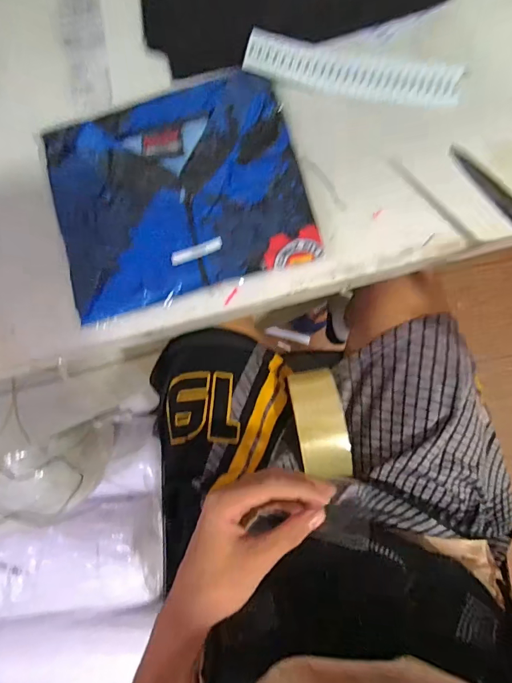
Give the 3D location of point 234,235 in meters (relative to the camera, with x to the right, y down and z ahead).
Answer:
(-0.019, -0.095, 0.348)

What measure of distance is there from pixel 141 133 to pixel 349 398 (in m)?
0.356

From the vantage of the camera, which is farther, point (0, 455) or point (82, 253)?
point (0, 455)

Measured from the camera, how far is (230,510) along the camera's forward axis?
0.280 m

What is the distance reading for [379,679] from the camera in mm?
263

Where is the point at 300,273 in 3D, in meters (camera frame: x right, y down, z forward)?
(0.040, -0.062, 0.354)

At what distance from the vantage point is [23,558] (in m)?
1.049

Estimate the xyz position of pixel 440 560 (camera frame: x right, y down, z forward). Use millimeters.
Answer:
(154, 183, 323)

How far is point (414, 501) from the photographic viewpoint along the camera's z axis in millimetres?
374

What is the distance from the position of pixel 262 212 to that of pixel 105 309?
170 mm

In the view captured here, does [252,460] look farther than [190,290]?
Yes

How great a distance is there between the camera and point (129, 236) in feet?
1.190

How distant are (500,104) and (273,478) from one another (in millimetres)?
392

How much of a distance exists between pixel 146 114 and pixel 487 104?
12.56 inches

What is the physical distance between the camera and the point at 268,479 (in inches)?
11.44

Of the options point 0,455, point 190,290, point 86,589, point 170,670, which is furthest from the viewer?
point 86,589

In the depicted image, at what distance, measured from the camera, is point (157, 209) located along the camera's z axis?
36.1 cm

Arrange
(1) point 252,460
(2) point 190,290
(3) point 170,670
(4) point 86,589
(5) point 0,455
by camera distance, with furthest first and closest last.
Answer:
1. (4) point 86,589
2. (5) point 0,455
3. (1) point 252,460
4. (2) point 190,290
5. (3) point 170,670

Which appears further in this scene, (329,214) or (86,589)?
(86,589)

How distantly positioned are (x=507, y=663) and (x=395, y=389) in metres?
0.231

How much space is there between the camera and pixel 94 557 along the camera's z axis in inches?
40.69

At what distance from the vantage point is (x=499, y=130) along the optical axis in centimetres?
35.8

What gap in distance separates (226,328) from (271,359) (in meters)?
0.069
